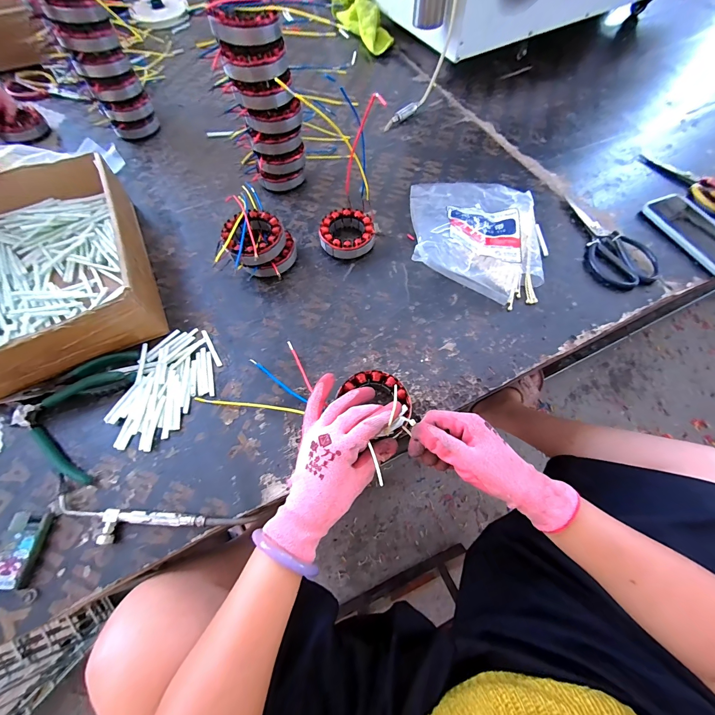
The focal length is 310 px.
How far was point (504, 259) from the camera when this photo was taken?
0.464 metres

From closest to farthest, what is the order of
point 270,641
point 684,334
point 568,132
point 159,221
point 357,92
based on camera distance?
point 270,641 < point 159,221 < point 568,132 < point 357,92 < point 684,334

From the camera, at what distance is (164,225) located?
527 mm

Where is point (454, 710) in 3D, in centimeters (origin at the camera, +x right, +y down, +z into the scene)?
(9.1, 33.3, 29.4)

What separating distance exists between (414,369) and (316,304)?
17.2 centimetres

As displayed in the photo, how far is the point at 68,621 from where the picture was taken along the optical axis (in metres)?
0.597

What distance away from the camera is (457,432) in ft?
1.003

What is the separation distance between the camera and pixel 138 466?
1.173ft

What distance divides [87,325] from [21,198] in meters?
0.352

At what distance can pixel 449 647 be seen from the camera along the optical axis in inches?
13.24

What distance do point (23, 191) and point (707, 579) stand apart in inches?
38.46

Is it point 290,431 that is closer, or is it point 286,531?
point 286,531

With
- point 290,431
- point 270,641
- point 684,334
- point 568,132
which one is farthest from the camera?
point 684,334

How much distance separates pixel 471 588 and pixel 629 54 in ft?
4.005

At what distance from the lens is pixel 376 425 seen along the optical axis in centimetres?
30.9

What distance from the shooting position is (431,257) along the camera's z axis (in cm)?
41.0

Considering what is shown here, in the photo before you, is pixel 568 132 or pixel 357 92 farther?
pixel 357 92

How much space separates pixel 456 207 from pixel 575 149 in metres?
0.320

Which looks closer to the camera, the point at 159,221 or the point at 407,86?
the point at 159,221

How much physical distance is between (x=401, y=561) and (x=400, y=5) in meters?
1.348

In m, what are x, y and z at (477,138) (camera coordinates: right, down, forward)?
(0.240, -0.437, 0.623)

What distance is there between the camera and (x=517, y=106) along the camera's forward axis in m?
0.682

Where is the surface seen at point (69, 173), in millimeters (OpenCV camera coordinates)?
(-479, -306, 519)
